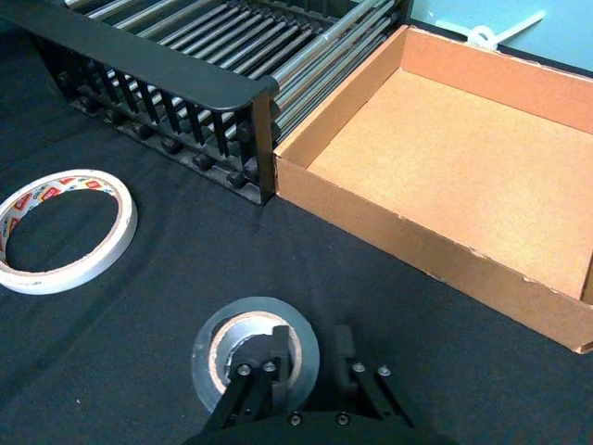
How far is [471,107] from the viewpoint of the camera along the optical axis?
31.6 cm

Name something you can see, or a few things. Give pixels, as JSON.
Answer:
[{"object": "small thick grey-silver tape roll", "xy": [308, 349]}]

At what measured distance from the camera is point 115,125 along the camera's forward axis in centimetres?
29.4

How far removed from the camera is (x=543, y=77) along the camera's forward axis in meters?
0.288

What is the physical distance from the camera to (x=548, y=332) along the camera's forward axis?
19.3 centimetres

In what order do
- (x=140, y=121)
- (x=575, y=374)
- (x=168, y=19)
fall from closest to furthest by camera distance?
1. (x=575, y=374)
2. (x=140, y=121)
3. (x=168, y=19)

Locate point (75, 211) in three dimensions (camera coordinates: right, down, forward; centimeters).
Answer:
(-15.4, -1.1, 24.9)

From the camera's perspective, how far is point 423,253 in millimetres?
208

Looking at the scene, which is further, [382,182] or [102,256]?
[382,182]

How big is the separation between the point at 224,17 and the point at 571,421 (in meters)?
0.439

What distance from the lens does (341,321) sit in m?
0.202

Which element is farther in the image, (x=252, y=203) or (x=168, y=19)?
(x=168, y=19)

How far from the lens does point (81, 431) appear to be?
0.559ft

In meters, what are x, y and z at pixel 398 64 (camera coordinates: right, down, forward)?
(0.096, -0.156, 0.347)

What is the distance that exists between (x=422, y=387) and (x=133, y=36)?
0.253 metres

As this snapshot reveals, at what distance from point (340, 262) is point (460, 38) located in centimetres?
31.8

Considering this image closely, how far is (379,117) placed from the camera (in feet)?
1.008

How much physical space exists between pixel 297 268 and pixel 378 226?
0.054 metres
